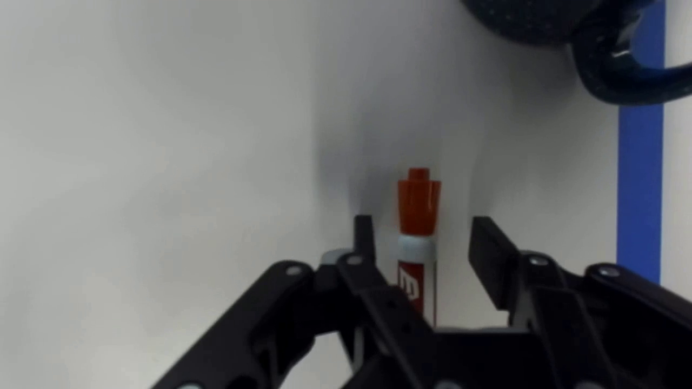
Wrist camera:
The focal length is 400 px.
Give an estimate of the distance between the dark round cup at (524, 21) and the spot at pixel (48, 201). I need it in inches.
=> ~8.2 inches
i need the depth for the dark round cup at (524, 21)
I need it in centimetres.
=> ~16.0 centimetres
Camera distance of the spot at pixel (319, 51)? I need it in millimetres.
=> ~173 millimetres
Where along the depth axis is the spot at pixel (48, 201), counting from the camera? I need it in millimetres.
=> ~164 millimetres
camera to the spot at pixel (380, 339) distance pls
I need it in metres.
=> ~0.086 metres
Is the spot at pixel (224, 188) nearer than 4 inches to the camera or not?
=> no
